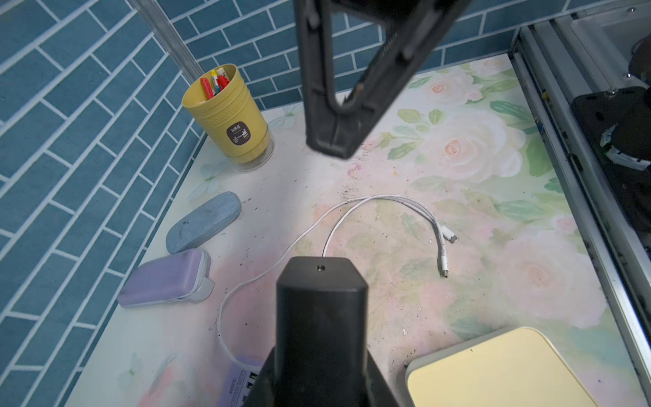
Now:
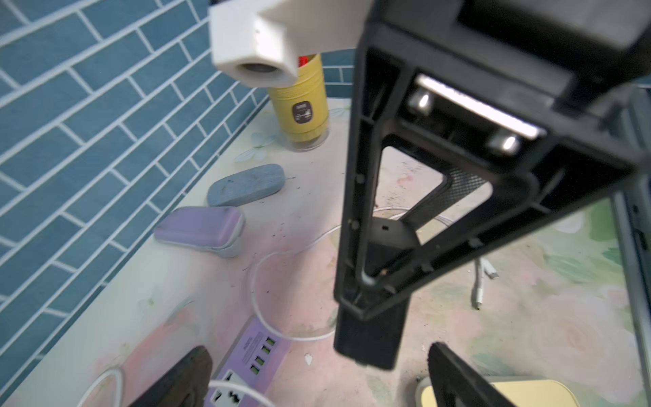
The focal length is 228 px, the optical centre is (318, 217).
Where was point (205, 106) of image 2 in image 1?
[143, 154]
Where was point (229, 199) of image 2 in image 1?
[188, 241]
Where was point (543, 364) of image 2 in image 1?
[515, 310]
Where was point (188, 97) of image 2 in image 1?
[121, 151]
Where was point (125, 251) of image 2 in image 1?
[95, 328]
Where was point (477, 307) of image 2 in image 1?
[445, 275]
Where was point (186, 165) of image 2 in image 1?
[139, 218]
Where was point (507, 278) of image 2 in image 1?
[466, 238]
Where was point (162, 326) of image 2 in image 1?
[147, 394]
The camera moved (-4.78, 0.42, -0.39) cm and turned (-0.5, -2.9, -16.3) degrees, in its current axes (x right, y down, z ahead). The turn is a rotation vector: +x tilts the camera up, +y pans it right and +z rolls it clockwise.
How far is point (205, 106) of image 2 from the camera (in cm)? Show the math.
Same point in image 1: (143, 154)
Lens distortion: small, but non-square pixels can throw off triangulation
Depth by eye ≈ 50.7 cm
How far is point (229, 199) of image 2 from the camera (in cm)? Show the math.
Same point in image 1: (188, 241)
Lens distortion: small
Corrected for the turn = (188, 241) rotated by (0.5, 2.9, 16.3) degrees = (202, 204)
Disparity in x = 202 − 229 = -27 px
Pixels from centre = 202 − 318 = -116 px
Depth = (focal length × move right − pixels from centre × move ahead) / disparity = (228 × (-4.78) − (-116) × (-0.39)) / (-27) = (-1089.84 − 45.24) / (-27) = -1135.08 / (-27) = 42.0 cm
